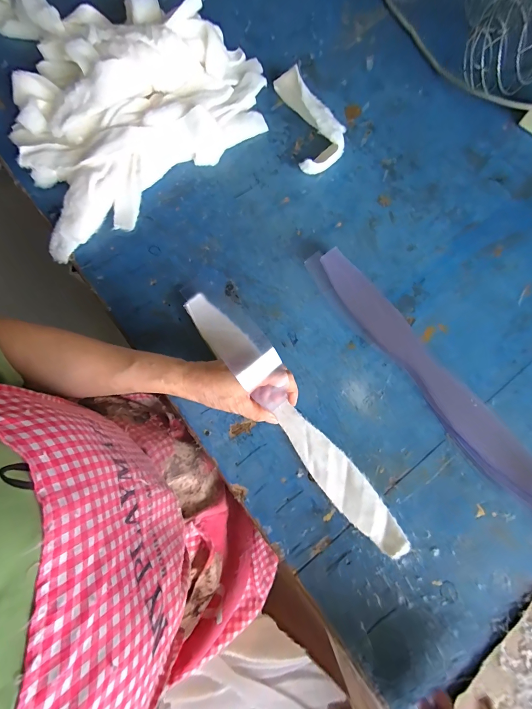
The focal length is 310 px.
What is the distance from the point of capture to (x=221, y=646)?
380 mm

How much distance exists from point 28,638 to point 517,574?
44.3 centimetres

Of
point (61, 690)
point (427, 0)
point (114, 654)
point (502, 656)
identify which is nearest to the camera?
point (61, 690)

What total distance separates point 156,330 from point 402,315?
323 millimetres

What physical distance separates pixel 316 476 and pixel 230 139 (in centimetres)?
49.5

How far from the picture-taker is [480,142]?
0.489 meters

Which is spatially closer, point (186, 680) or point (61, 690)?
point (61, 690)

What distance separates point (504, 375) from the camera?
1.289 ft

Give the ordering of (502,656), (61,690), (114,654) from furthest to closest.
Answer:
(502,656) > (114,654) > (61,690)

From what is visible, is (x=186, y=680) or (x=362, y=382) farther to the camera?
(x=186, y=680)

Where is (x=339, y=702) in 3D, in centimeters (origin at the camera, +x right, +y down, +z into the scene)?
(14.5, 68.5, 61.8)

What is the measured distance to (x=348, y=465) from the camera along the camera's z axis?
1.170 feet

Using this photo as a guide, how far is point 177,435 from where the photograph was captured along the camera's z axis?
0.397m

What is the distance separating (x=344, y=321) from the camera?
412 millimetres

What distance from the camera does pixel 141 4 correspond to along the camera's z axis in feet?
1.549

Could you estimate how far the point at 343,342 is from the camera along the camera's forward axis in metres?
0.403

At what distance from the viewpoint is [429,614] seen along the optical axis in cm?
33.1

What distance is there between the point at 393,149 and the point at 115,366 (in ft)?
1.649

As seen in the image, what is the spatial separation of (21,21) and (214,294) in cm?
57.8

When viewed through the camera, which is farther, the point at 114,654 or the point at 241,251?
the point at 241,251

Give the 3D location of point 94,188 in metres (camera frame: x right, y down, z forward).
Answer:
(-0.230, -0.223, 0.422)

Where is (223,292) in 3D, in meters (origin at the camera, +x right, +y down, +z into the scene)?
(-0.057, -0.082, 0.419)

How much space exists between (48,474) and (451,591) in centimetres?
40.3
